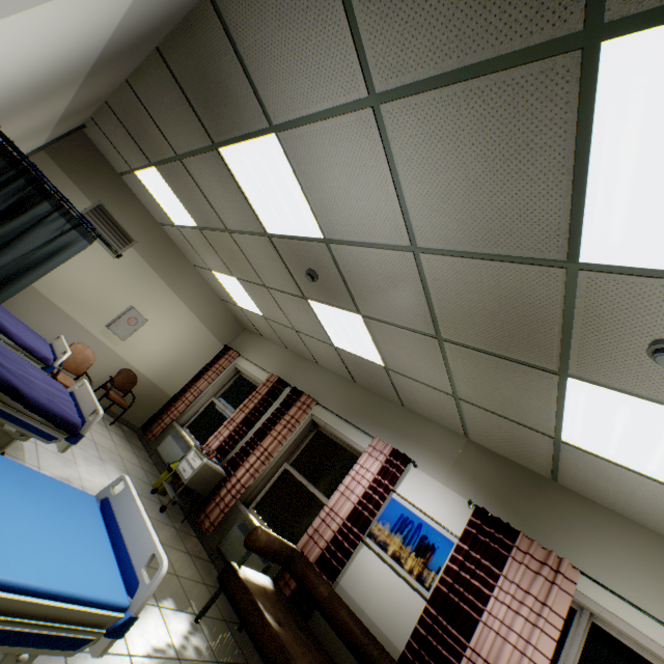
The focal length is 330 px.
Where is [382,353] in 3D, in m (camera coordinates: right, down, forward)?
(0.63, 0.27, 4.17)

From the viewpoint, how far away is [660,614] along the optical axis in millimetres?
2771

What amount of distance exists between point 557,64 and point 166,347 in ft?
24.9

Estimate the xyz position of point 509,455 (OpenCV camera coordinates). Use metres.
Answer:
(2.11, 1.47, 3.93)

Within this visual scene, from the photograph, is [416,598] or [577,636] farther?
[416,598]

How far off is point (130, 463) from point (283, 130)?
216 inches

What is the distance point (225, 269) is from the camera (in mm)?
5875

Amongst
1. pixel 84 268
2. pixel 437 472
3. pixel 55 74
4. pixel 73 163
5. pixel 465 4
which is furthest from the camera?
pixel 84 268

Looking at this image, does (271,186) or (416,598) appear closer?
(271,186)

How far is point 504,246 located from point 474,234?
0.19 metres

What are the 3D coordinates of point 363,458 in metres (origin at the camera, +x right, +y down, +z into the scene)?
(0.43, 1.72, 4.54)

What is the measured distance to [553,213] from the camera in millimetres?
1665

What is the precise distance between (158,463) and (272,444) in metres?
2.63

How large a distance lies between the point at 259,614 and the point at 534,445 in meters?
3.04

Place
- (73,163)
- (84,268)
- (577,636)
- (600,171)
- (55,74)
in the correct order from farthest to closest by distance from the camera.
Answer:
1. (84,268)
2. (73,163)
3. (577,636)
4. (55,74)
5. (600,171)

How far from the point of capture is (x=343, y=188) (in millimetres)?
2500

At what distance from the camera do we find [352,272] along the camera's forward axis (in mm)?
3268

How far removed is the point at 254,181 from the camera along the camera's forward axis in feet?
10.6

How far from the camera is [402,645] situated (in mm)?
3260

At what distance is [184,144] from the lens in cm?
361

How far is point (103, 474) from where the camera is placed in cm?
429

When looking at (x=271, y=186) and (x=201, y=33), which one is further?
(x=271, y=186)

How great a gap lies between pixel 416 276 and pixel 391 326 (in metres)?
0.93
